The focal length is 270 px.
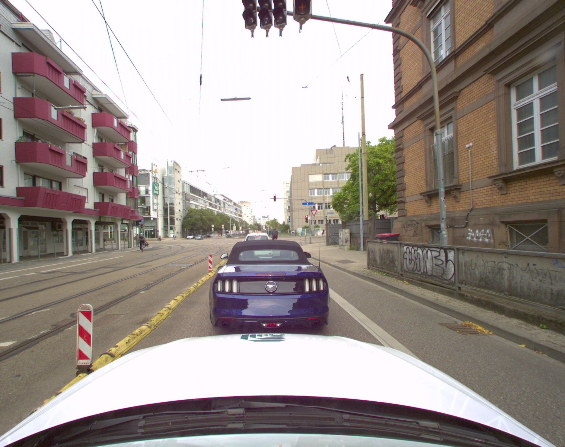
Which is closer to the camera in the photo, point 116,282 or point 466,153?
point 116,282

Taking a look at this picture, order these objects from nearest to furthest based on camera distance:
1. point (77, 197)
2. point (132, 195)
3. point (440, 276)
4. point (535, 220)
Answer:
point (440, 276)
point (535, 220)
point (77, 197)
point (132, 195)

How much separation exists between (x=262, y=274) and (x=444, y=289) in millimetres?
4492

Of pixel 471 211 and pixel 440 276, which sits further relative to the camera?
pixel 471 211

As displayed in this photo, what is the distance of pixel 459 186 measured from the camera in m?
9.33

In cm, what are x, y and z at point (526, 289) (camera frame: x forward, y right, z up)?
(438, 363, -99)

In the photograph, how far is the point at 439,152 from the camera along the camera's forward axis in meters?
6.30

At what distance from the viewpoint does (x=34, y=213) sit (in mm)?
16820

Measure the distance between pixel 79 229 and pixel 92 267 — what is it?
61.9ft

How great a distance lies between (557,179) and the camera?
663cm

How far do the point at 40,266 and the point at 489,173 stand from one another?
20.9 m

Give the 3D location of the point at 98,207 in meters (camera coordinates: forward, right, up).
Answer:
(23.59, -17.18, 1.42)

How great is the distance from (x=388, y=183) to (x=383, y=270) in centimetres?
1815

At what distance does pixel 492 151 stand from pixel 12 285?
15.5 metres

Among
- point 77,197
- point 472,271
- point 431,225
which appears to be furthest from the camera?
point 77,197

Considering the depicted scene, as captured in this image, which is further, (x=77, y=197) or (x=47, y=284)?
(x=77, y=197)

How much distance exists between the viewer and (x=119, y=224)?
93.5ft

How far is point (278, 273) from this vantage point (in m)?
3.67

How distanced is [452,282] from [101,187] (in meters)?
28.5

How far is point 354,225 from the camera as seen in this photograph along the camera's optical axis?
18006 millimetres

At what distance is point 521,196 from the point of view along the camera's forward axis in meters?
7.49

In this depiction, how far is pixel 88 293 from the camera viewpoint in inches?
262

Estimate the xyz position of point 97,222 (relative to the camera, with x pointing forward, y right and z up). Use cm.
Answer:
(2582, -1899, 5)
